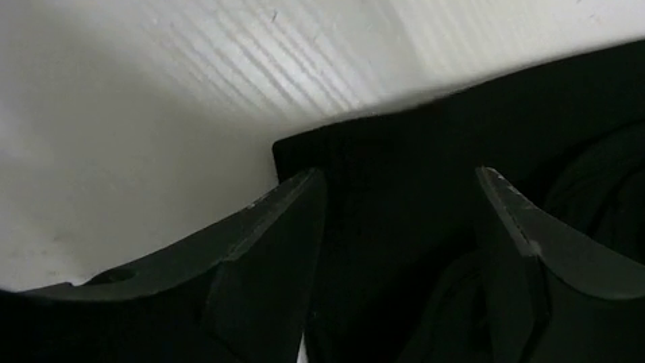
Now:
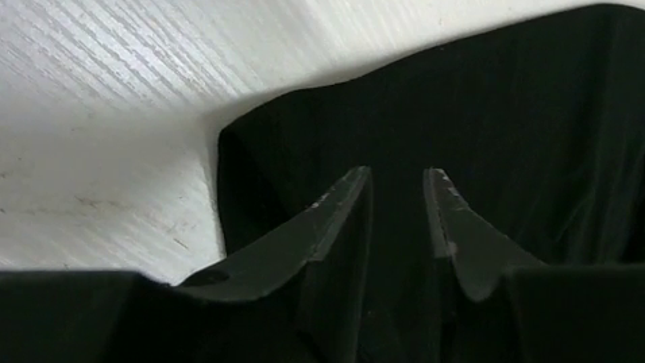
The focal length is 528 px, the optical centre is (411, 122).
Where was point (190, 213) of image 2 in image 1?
hidden
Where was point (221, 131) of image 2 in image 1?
moved
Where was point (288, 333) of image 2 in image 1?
on the gripper
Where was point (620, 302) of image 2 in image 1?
on the gripper
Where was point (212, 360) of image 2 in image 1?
on the gripper
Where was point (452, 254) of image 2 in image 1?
on the gripper
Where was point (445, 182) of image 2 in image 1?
on the gripper
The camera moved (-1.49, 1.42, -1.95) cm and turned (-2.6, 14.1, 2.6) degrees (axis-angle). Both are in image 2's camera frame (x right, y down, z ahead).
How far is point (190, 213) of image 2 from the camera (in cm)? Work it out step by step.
Same point in image 1: hidden, so can't triangulate
Estimated depth ≈ 15.3 cm
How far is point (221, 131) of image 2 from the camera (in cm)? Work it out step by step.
Same point in image 1: it moved, so can't triangulate
Estimated depth ≈ 15.6 cm
